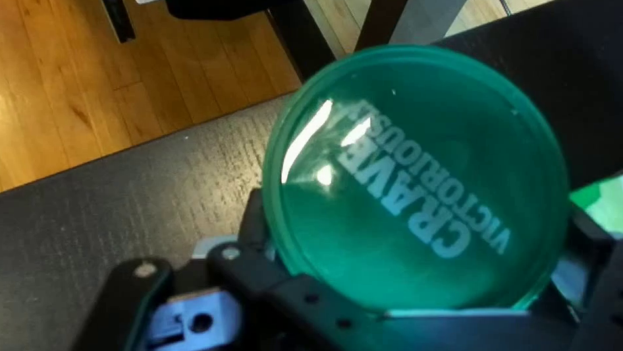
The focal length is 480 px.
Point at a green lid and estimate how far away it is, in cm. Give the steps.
Pixel: (415, 191)
Edge pixels: (263, 180), (565, 174)
Size in the image = sqrt((565 - 263)^2 + (180 - 174)^2) = 302 px
Physical size: about 8.9 cm
Depth = focal length * physical size / size in the image = 480 * 8.9 / 302 = 14.1 cm
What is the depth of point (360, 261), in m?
0.135
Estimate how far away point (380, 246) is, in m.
0.137
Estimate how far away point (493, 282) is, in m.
0.134
